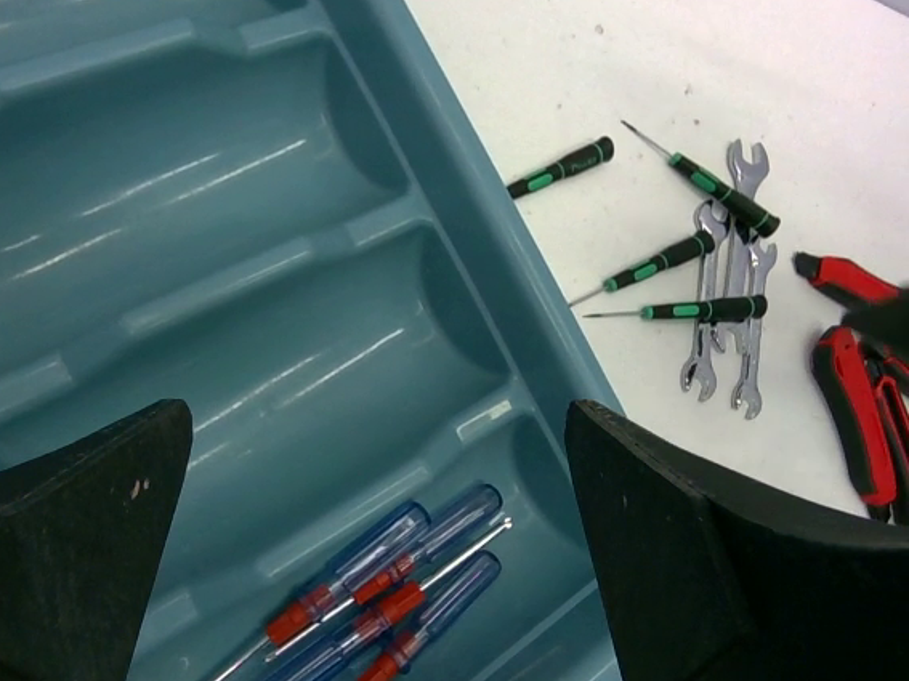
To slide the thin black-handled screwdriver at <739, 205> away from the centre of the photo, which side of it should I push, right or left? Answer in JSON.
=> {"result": "left"}
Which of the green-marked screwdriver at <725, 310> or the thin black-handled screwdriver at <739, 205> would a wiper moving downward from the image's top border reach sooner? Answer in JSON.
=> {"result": "the thin black-handled screwdriver"}
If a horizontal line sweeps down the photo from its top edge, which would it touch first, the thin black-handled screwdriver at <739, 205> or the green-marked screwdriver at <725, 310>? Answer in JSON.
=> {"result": "the thin black-handled screwdriver"}
